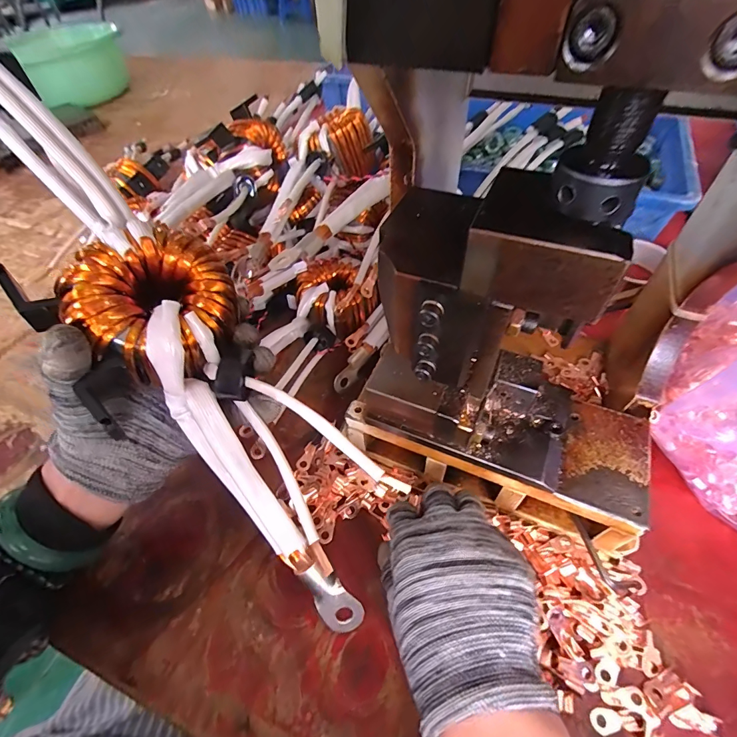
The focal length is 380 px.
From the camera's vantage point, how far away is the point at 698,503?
29.4 centimetres

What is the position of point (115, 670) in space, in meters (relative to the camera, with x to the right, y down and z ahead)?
(-0.165, 0.196, 0.247)

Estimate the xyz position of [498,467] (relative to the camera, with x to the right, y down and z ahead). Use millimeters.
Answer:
(84, 64, 245)

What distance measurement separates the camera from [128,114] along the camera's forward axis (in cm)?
80.3

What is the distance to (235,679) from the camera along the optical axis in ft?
0.786

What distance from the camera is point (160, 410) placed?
240 millimetres

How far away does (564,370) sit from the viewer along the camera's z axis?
35.6cm

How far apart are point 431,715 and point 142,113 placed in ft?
3.514

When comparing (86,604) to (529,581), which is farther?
(86,604)

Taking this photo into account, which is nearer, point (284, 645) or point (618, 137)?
point (618, 137)

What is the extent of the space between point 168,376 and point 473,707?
20.8 cm

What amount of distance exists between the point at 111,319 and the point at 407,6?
0.571 feet

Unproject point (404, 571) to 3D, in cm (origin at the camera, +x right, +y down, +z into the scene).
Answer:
(1.9, 10.9, 20.3)

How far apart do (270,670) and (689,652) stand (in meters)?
0.263

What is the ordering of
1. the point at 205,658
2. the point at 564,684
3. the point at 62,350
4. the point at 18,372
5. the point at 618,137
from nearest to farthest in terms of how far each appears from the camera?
1. the point at 618,137
2. the point at 62,350
3. the point at 564,684
4. the point at 205,658
5. the point at 18,372

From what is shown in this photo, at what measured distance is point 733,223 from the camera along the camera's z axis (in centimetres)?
21.6

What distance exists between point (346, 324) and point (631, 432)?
25.4cm

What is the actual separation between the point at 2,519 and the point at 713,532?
48.3 centimetres

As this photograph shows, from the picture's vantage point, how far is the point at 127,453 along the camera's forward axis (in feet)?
0.743

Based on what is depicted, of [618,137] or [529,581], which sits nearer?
[618,137]

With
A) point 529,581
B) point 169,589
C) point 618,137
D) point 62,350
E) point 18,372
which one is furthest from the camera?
point 18,372

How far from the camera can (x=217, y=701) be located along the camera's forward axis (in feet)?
0.765

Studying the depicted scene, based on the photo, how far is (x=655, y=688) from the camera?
226mm
